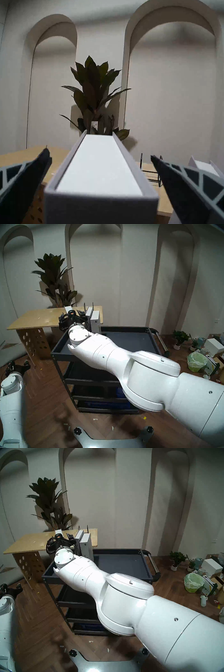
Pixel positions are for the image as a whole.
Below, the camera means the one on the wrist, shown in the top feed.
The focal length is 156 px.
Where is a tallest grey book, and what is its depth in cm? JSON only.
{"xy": [100, 212], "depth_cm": 6.5}
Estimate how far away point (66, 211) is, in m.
0.064
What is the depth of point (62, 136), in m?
1.791
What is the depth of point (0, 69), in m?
1.931
